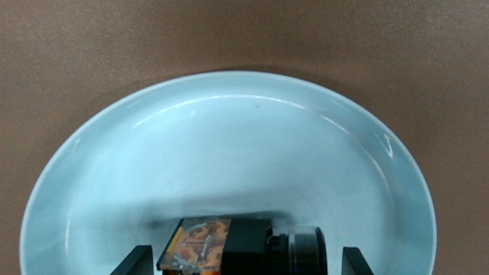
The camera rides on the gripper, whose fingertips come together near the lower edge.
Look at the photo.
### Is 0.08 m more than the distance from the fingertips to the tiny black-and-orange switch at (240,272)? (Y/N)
Y.

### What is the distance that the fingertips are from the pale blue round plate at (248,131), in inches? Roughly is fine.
3

